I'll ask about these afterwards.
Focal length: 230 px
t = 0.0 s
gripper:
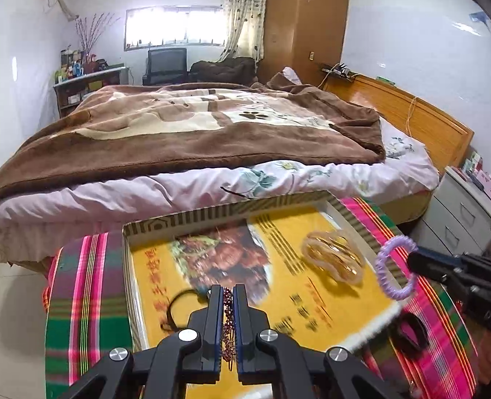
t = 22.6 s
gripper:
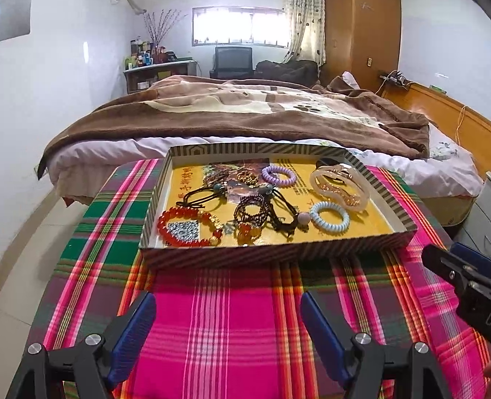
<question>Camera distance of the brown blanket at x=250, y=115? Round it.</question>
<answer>It's roughly 0.81 meters from the lens.</answer>
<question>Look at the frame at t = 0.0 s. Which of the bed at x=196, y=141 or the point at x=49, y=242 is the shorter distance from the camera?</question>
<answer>Going with the point at x=49, y=242.</answer>
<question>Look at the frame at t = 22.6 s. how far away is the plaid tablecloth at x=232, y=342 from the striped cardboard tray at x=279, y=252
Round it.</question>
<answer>Just about 0.09 meters.</answer>
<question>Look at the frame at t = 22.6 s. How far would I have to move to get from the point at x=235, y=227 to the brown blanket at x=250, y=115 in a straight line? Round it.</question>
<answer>Looks like 0.66 meters.</answer>
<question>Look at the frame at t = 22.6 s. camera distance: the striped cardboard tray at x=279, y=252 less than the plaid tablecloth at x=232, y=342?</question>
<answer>no</answer>
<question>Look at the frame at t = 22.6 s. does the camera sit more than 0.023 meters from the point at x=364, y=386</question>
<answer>yes</answer>
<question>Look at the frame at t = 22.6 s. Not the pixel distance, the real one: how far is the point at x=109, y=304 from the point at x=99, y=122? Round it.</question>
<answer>I'd say 0.67 meters.</answer>
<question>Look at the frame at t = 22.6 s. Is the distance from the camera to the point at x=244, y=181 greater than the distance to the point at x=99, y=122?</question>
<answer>no</answer>
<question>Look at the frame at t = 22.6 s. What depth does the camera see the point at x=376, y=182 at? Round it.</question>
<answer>It's 0.32 meters away.</answer>
